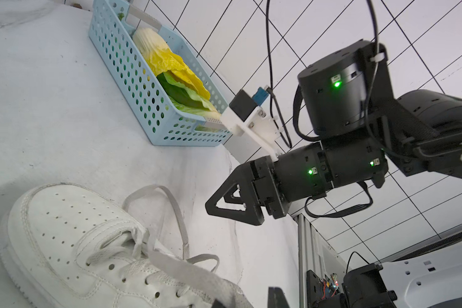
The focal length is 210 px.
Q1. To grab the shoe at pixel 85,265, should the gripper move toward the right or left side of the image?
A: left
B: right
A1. A

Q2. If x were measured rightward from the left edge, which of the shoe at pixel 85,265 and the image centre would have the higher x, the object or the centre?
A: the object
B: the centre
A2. B

